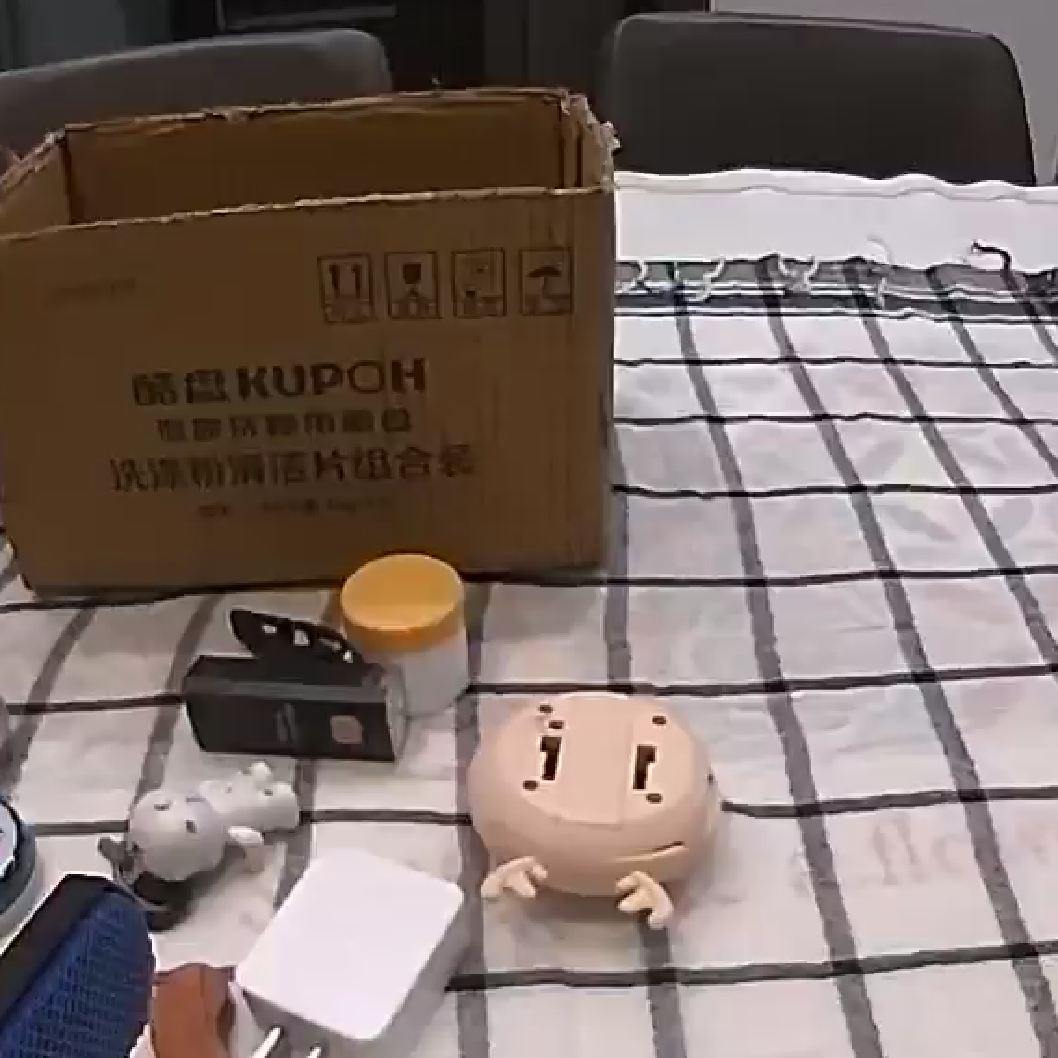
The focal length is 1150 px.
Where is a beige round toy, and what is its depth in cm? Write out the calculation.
Location: (596, 789)
Edges: (467, 783), (716, 821)
Apparent size = √((716 − 467)² + (821 − 783)²) = 252 px
Physical size ≈ 6.8 cm
Depth = focal length × physical size ÷ apparent size = 1150 × 6.8 ÷ 252 = 31.0 cm
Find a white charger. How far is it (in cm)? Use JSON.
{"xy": [351, 966], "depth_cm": 26.7}
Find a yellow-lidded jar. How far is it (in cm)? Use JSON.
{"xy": [407, 626], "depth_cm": 34.8}
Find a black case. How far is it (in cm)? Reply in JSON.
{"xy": [290, 709], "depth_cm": 34.2}
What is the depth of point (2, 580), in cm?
42.0
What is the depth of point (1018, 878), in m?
0.32
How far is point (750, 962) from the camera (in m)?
0.29
